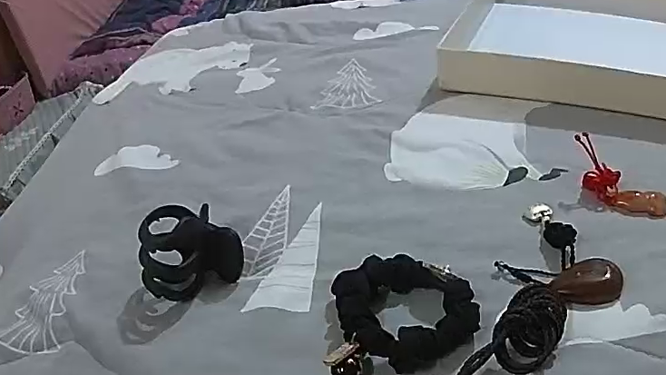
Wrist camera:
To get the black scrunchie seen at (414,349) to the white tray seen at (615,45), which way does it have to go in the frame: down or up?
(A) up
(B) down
(A) up

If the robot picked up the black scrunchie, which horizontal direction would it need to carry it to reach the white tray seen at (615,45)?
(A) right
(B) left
(A) right

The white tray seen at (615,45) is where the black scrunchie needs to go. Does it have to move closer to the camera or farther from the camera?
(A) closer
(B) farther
(B) farther

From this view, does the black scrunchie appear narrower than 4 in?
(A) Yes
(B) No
(A) Yes

